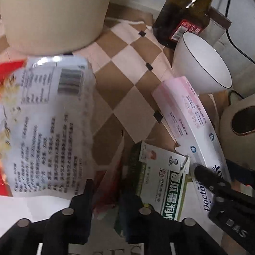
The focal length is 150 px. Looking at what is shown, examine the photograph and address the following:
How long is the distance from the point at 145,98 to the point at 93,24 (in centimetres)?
14.2

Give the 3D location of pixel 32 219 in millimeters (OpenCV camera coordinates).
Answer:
(-105, 104, 118)

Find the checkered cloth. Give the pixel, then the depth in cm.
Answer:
[123, 78], 22.2 cm

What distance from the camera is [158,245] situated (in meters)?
0.05

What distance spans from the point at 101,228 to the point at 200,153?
0.540ft

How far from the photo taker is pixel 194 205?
19.5 centimetres

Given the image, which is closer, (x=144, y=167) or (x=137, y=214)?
(x=137, y=214)

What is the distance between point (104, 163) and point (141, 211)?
95mm

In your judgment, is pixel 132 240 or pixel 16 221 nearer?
pixel 132 240

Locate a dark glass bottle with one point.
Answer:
(183, 13)

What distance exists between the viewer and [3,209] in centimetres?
10.7

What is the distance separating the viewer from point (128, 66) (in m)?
0.23

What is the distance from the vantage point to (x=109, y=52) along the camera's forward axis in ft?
0.76

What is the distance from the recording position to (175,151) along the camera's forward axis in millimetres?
211

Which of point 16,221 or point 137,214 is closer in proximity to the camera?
point 137,214

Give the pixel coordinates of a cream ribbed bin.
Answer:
(56, 13)

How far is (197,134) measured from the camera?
7.75 inches

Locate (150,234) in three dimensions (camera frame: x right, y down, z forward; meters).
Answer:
(0.014, 0.052, 0.059)

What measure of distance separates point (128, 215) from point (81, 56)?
0.23 meters

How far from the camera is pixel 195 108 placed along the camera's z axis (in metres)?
0.21
